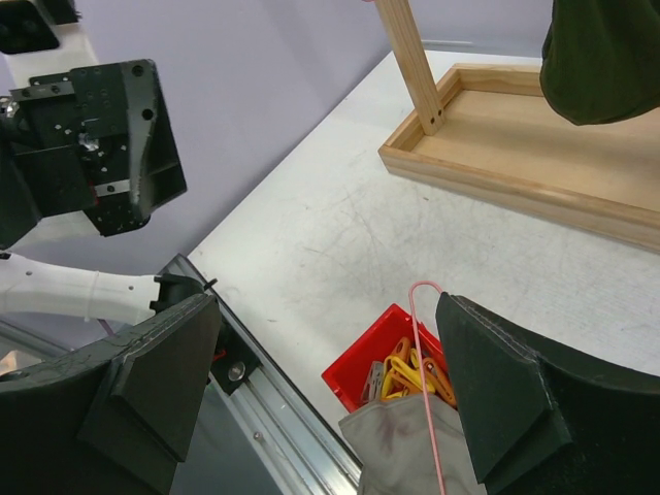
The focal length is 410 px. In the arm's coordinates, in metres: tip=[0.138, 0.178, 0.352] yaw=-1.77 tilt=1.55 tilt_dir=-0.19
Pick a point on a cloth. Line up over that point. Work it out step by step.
Cloth: pixel (388, 437)
Spot straight below the gripper: (488, 468)
Offset right in the picture ~ -0.076 m
Offset up in the picture ~ 0.021 m
Picture right, in the arm's axes = (cos(yaw), sin(yaw)) = (cos(-1.77), sin(-1.77)) = (-0.198, -0.980)
Picture up, in the arm's axes = (-sin(yaw), cos(yaw)) = (0.980, -0.198)
Move = offset right * picture right + offset up * picture up = -0.076 * (-0.198, -0.980) + 0.021 * (0.980, -0.198) = (0.036, 0.070) m
Target = tip + move = (0.138, 0.178) + (0.036, 0.070) = (0.174, 0.248) m
Length of the move = sqrt(0.036**2 + 0.070**2) = 0.079 m
Lined up to begin with (within 0.02 m)? 0.079 >= 0.02, so no
